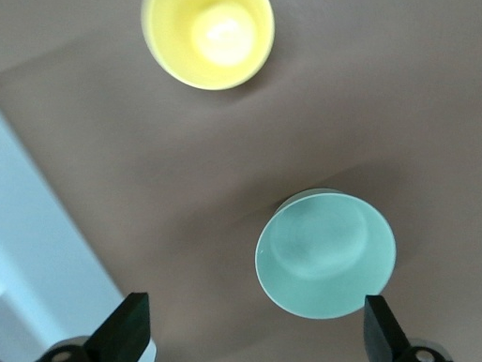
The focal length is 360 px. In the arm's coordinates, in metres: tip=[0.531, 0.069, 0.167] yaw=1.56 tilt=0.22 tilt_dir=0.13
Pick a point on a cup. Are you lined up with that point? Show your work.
Cup: at (325, 250)
Spot straight below the gripper: (263, 176)
Error right in the picture ~ 0.057 m
Error up in the picture ~ -0.075 m
Picture right, in the arm's axes = (cos(yaw), sin(yaw)) = (cos(1.56), sin(1.56)) = (0.011, 1.000)
Picture up, in the arm's axes = (-sin(yaw), cos(yaw)) = (-1.000, 0.011)
Move = error right * picture right + error up * picture up = 0.057 * (0.011, 1.000) + (-0.075) * (-1.000, 0.011) = (0.076, 0.056) m
Target = tip + move = (0.531, 0.069) + (0.076, 0.056) = (0.607, 0.125) m
Length of the move = sqrt(0.076**2 + 0.056**2) = 0.094 m
Lined up (within 0.02 m)? 0.094 >= 0.02, so no
